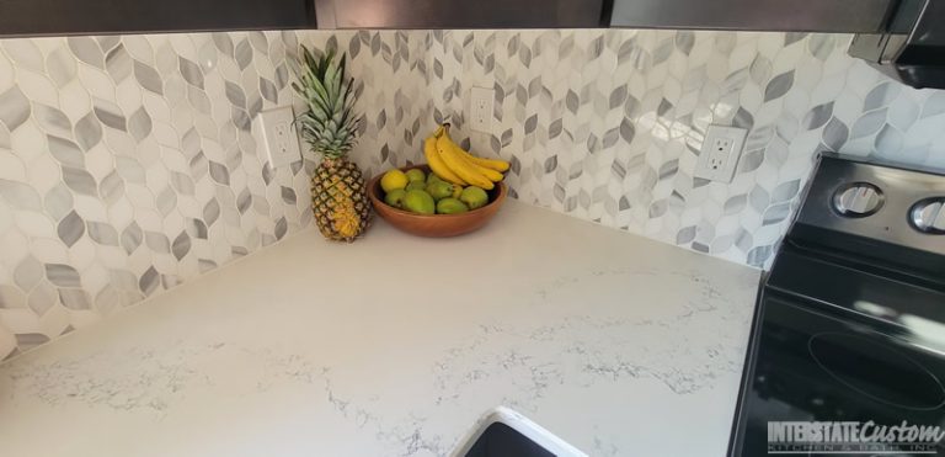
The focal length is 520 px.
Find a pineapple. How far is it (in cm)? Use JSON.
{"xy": [334, 147], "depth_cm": 96.6}
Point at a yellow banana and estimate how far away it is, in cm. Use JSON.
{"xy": [470, 157], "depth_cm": 114.6}
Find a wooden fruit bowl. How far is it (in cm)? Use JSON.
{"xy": [436, 219], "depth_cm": 99.8}
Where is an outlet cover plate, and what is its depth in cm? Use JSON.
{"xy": [279, 136], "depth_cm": 95.3}
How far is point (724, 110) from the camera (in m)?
0.90
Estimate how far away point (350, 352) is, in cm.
76.3
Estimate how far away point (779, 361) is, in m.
0.73
